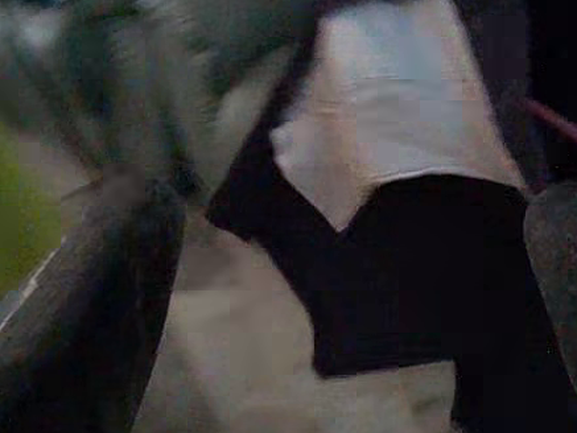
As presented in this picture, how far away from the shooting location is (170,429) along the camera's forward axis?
903mm

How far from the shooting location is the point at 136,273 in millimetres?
77

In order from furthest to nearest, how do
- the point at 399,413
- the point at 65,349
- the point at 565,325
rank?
the point at 399,413 > the point at 565,325 > the point at 65,349

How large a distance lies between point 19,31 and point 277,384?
82.2 cm

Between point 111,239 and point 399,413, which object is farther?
point 399,413

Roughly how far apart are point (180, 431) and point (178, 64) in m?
0.595

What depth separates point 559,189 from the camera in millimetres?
90

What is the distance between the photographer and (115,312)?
70 mm

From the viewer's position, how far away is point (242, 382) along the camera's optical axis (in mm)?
939

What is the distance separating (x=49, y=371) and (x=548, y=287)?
0.076 m

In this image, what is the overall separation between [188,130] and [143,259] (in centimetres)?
87.4

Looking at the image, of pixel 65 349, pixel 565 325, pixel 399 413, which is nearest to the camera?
pixel 65 349

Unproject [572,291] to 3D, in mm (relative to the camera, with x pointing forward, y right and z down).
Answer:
(80, 44, 12)

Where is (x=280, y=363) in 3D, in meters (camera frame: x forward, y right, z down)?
(0.953, -0.014, 0.258)

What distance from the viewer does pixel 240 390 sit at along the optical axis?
93.1cm

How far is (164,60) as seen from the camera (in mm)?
855

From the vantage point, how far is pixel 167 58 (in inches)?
33.29

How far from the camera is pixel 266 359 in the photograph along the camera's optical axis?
960mm

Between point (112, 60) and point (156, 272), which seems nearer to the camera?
point (156, 272)

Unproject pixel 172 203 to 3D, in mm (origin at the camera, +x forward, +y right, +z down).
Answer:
(92, -20, -2)

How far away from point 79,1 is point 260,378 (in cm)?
71.0

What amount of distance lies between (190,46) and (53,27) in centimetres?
33.3

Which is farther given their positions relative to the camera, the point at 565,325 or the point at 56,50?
the point at 56,50
